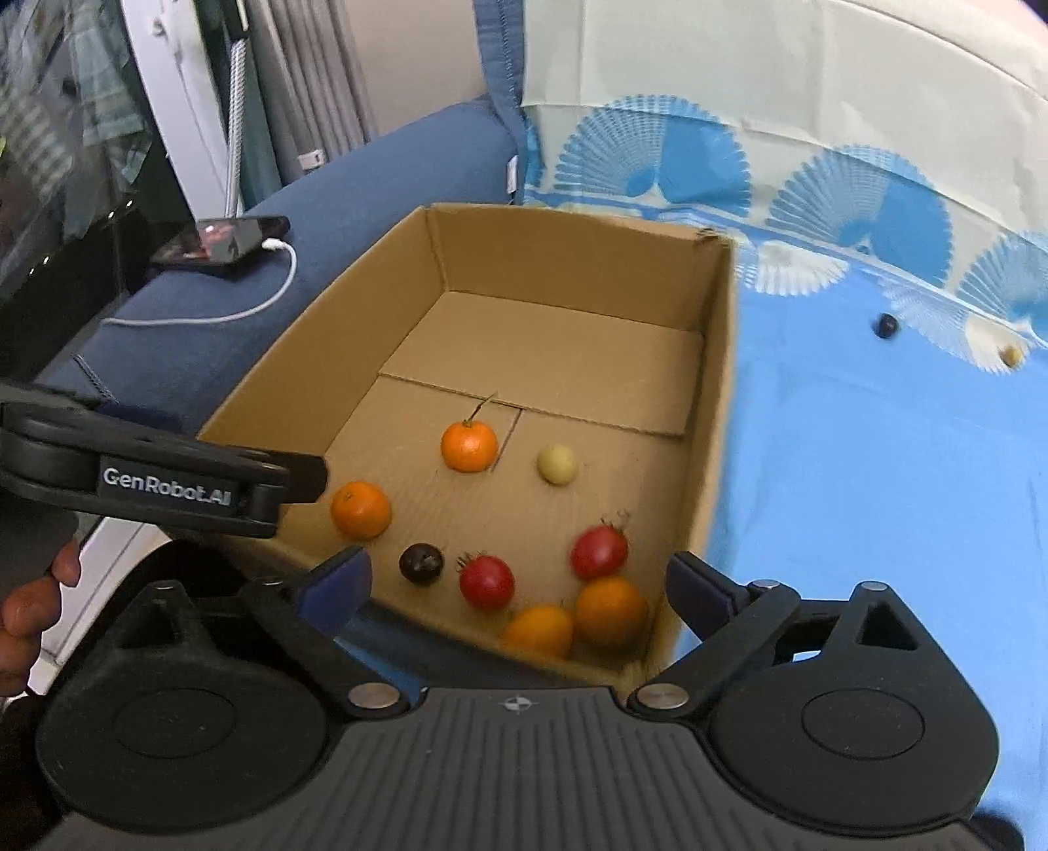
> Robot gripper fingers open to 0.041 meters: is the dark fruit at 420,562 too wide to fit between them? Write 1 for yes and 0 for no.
0
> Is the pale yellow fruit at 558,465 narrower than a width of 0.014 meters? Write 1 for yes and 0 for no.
0
